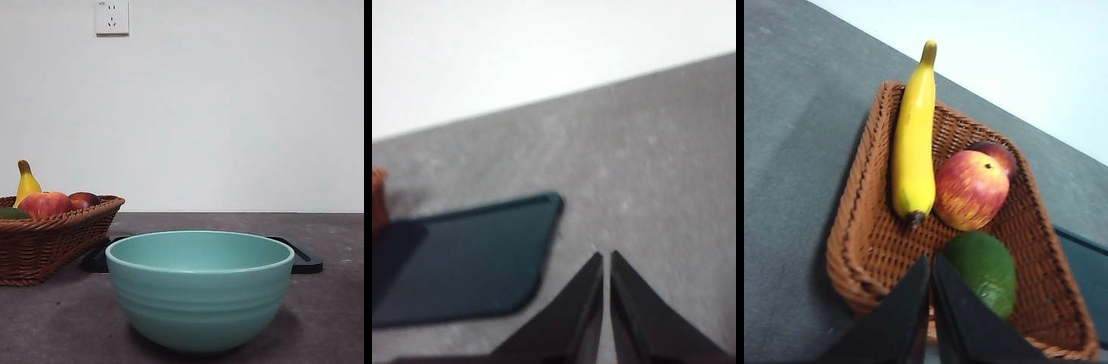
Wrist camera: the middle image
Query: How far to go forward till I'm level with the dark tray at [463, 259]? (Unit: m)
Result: ~0.206 m
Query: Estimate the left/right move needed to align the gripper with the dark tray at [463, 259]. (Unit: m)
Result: left: 0.150 m
